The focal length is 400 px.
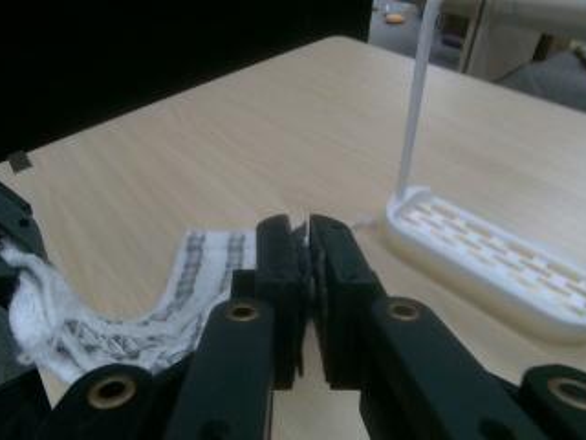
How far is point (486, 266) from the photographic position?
30.8 cm

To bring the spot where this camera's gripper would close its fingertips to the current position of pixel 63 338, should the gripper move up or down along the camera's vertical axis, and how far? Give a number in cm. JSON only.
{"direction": "down", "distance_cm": 2.9}

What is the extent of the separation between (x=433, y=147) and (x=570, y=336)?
9.23 inches

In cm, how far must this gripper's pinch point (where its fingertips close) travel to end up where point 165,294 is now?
22.2

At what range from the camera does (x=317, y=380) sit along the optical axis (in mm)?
256

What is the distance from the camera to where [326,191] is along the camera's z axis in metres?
0.394

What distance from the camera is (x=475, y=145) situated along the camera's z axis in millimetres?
444

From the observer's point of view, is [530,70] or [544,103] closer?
[544,103]

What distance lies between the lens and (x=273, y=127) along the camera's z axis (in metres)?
0.484

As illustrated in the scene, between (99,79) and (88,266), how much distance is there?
2.922ft

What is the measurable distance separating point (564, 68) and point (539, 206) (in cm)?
197.9

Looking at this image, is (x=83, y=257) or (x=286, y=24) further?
(x=286, y=24)

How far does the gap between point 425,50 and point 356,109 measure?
0.904 ft

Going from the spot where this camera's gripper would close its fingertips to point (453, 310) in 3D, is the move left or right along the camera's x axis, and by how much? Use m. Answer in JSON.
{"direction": "right", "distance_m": 0.114}

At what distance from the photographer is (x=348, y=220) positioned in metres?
0.363

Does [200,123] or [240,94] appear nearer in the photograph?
[200,123]

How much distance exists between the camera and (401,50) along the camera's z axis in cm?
212.9

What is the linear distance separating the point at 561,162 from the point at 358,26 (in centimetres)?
118.6

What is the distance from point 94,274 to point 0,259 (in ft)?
0.725

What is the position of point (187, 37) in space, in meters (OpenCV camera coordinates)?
(-0.316, -0.545, 1.163)

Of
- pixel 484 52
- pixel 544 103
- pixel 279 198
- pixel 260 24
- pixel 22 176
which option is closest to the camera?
pixel 279 198

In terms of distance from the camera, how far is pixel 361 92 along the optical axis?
0.541 m

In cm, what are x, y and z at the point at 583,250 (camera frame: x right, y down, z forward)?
(22.9, 2.4, 33.3)

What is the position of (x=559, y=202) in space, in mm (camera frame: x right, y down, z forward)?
(238, -16, 375)

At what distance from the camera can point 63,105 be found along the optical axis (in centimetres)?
99.3

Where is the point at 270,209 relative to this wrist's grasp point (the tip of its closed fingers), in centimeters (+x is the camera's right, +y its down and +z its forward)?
(-2.2, -1.6, 26.4)

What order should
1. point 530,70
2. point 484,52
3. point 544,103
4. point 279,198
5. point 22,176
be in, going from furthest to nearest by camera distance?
point 530,70, point 484,52, point 544,103, point 22,176, point 279,198
